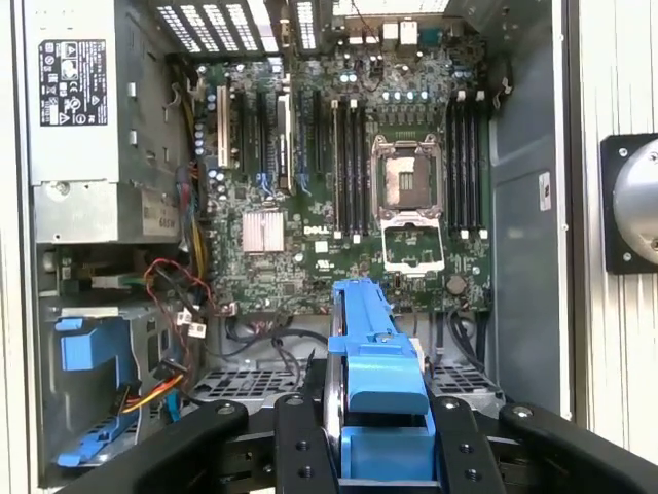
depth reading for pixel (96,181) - 30cm
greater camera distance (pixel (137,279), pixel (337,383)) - pixel (137,279)
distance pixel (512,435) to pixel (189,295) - 35cm
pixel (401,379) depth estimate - 10cm
